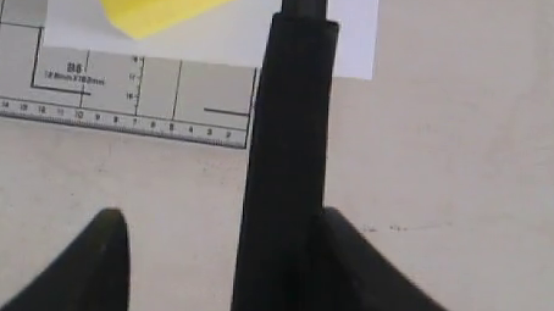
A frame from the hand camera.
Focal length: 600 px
fingertip-to-handle at <278, 189> distance (cm) = 2
